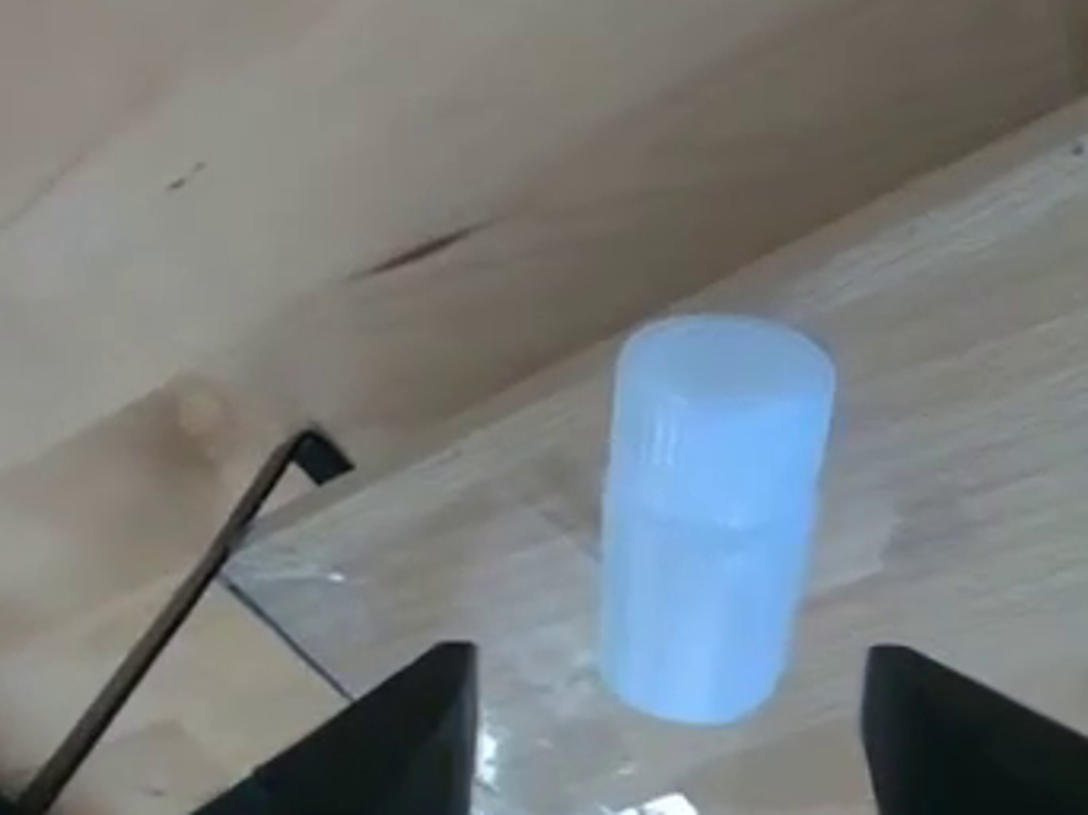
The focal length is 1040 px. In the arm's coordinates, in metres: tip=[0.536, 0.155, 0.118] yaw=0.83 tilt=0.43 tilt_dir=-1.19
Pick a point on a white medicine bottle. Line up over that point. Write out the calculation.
White medicine bottle: at (707, 523)
Going straight down, the gripper lands at: (728, 394)
Error right in the image: about -0.001 m
Error up in the image: about -0.018 m
Image right, in the arm's axes = (cos(yaw), sin(yaw)) = (cos(0.83), sin(0.83)) = (0.675, 0.738)
Image up, in the arm's axes = (-sin(yaw), cos(yaw)) = (-0.738, 0.675)
Move = error right * image right + error up * image up = -0.001 * (0.675, 0.738) + (-0.018) * (-0.738, 0.675) = (0.013, -0.013) m
Goal = tip + move = (0.536, 0.155) + (0.013, -0.013) = (0.549, 0.142) m
Distance to move = sqrt(0.013^2 + (-0.013)^2) = 0.018 m
Lined up to begin with (within 0.02 m)? 0.018 < 0.02, so yes
